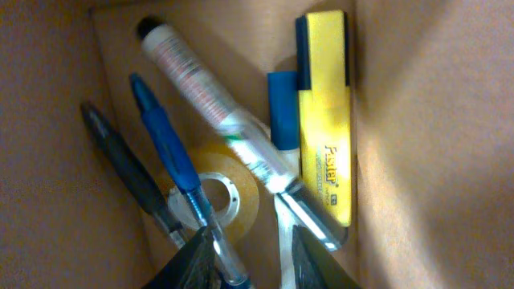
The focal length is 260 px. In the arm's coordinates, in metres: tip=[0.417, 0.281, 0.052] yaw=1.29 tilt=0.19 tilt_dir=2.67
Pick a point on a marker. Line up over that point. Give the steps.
Marker: at (165, 47)
Spot straight below the gripper: (251, 188)
Gap right in the picture ≈ -0.040 m
Gap up in the picture ≈ 0.072 m
Picture right, in the arm's axes = (cos(yaw), sin(yaw)) = (cos(1.29), sin(1.29)) = (0.277, 0.961)
Picture up, in the arm's axes = (-sin(yaw), cos(yaw)) = (-0.961, 0.277)
Move = gap right × picture right + gap up × picture up = -0.040 × (0.277, 0.961) + 0.072 × (-0.961, 0.277) = (-0.080, -0.018) m
Target = tip + move = (0.417, 0.281) + (-0.080, -0.018) = (0.337, 0.263) m
Distance to move = √((-0.080)² + (-0.018)²) = 0.082 m
Lined up before the move (within 0.02 m)? 0.082 ≥ 0.02, so no
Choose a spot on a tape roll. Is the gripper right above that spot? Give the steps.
Tape roll: at (218, 165)
Spot straight below the gripper: (251, 188)
Gap right in the picture ≈ -0.017 m
Gap up in the picture ≈ 0.013 m
Picture right, in the arm's axes = (cos(yaw), sin(yaw)) = (cos(1.29), sin(1.29)) = (0.277, 0.961)
Picture up, in the arm's axes = (-sin(yaw), cos(yaw)) = (-0.961, 0.277)
Move = gap right × picture right + gap up × picture up = -0.017 × (0.277, 0.961) + 0.013 × (-0.961, 0.277) = (-0.017, -0.013) m
Target = tip + move = (0.417, 0.281) + (-0.017, -0.013) = (0.400, 0.268) m
Distance to move = √((-0.017)² + (-0.013)²) = 0.021 m
Lined up (within 0.02 m)? 0.021 ≥ 0.02, so no
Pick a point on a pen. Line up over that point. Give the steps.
Pen: at (132, 173)
Spot straight below the gripper: (251, 188)
Gap right in the picture ≈ -0.056 m
Gap up in the picture ≈ 0.014 m
Picture right, in the arm's axes = (cos(yaw), sin(yaw)) = (cos(1.29), sin(1.29)) = (0.277, 0.961)
Picture up, in the arm's axes = (-sin(yaw), cos(yaw)) = (-0.961, 0.277)
Move = gap right × picture right + gap up × picture up = -0.056 × (0.277, 0.961) + 0.014 × (-0.961, 0.277) = (-0.029, -0.050) m
Target = tip + move = (0.417, 0.281) + (-0.029, -0.050) = (0.388, 0.231) m
Distance to move = √((-0.029)² + (-0.050)²) = 0.058 m
Lined up before the move (within 0.02 m)? 0.058 ≥ 0.02, so no
